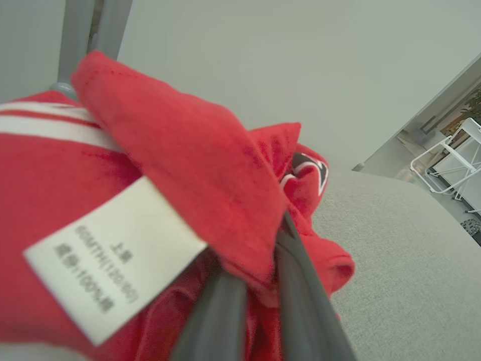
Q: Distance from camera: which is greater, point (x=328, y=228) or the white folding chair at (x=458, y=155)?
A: The white folding chair at (x=458, y=155) is deeper.
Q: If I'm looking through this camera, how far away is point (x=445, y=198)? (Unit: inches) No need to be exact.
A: Point (x=445, y=198) sits about 107 inches away.
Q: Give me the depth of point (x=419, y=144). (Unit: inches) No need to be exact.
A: It's 143 inches away.
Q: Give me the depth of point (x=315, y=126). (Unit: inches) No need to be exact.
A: Point (x=315, y=126) sits about 29 inches away.
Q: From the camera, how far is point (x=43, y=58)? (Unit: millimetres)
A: I'd estimate 387 millimetres.
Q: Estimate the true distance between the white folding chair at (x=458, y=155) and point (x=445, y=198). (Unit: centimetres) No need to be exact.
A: They're about 54 centimetres apart.
